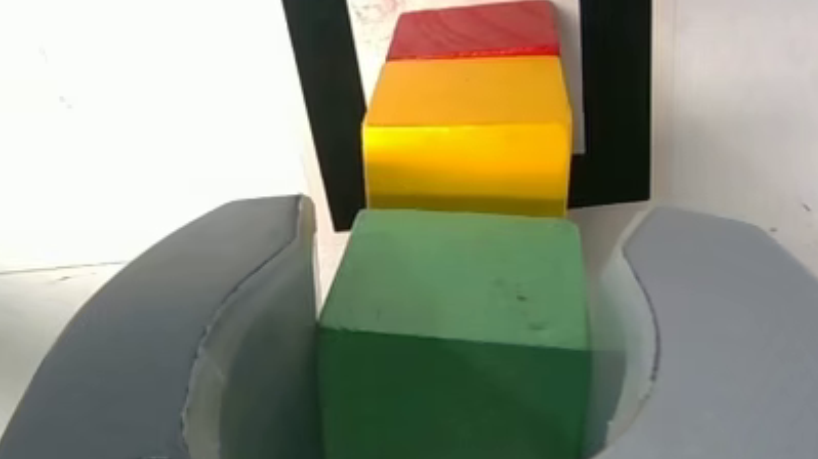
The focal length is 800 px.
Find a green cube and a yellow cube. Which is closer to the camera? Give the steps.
Green cube: pixel (454, 322), depth ≈ 11.3 cm
Yellow cube: pixel (464, 134), depth ≈ 15.2 cm
Compare the depths: 11.3 < 15.2
Closer to the camera: green cube
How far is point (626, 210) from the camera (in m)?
0.241
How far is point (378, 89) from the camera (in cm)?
17.3
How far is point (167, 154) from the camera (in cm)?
25.8
